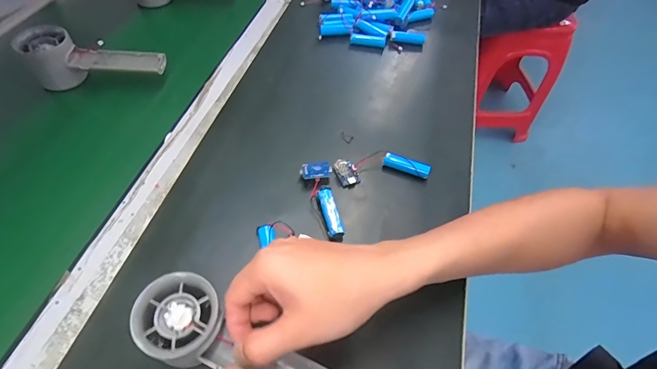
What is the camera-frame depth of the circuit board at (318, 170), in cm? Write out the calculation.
Edge pixels: (300, 172), (332, 169)
Physical span across the view ≈ 3.4 cm
Apparent span = √((332 - 300)² + (172 - 169)²) = 32 px
Focal length ≈ 360 px
Distance from the camera = focal length × physical span / apparent span = 360 × 3.4 / 32 = 38.2 cm
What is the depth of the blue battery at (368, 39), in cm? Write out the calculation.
Edge pixels: (350, 38), (386, 42)
Physical span across the view ≈ 5.4 cm
Apparent span = √((386 - 350)² + (42 - 38)²) = 36 px
Distance from the camera = focal length × physical span / apparent span = 360 × 5.4 / 36 = 54.0 cm
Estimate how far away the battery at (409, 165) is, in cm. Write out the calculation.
Edge pixels: (383, 158), (429, 173)
Physical span across the view ≈ 5.4 cm
Apparent span = √((429 - 383)² + (173 - 158)²) = 48 px
Distance from the camera = focal length × physical span / apparent span = 360 × 5.4 / 48 = 40.5 cm
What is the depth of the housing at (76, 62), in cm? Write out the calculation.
Edge pixels: (15, 36), (162, 74)
Physical span across the view ≈ 18.8 cm
Apparent span = √((162 - 15)² + (74 - 36)²) = 152 px
Distance from the camera = focal length × physical span / apparent span = 360 × 18.8 / 152 = 44.5 cm
